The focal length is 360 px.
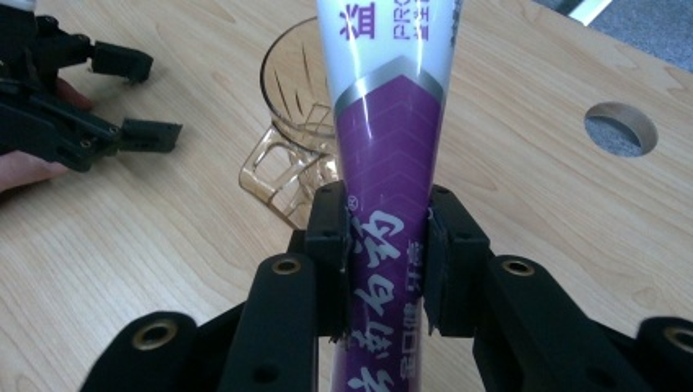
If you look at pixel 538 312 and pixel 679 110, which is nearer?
pixel 538 312

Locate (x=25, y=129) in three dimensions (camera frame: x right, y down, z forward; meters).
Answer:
(-0.182, -0.037, 0.200)

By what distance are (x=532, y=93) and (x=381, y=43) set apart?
261 millimetres

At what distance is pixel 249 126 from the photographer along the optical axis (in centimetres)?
28.2

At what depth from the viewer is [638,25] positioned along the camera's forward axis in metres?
1.13

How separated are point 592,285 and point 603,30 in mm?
1274

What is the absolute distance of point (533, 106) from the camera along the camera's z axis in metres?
0.28

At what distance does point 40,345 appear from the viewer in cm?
21.4

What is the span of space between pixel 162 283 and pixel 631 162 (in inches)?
13.04

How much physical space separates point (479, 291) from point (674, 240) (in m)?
0.23

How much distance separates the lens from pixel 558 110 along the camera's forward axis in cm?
27.3

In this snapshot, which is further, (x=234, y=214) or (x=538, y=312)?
(x=234, y=214)

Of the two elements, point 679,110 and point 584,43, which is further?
point 584,43

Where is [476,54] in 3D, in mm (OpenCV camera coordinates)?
(111, -120, 301)

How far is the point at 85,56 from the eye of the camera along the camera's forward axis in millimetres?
273

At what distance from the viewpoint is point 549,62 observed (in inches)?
11.58

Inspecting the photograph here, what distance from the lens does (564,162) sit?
25.3 centimetres
